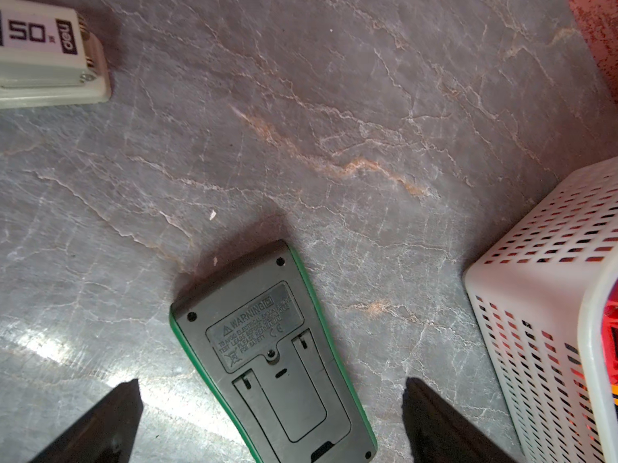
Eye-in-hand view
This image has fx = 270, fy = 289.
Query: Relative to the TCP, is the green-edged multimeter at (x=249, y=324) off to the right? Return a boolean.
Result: false
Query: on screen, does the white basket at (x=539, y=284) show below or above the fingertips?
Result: above
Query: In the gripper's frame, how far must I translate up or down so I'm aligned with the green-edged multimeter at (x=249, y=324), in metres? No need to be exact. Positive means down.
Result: 0.03
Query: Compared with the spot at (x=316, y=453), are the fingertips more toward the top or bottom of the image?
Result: top
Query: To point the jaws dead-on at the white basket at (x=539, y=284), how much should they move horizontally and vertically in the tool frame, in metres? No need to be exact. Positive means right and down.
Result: [0.19, 0.02]
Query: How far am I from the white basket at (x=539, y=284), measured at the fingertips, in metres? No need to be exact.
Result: 0.21
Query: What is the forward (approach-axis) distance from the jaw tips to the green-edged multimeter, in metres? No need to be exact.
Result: 0.06
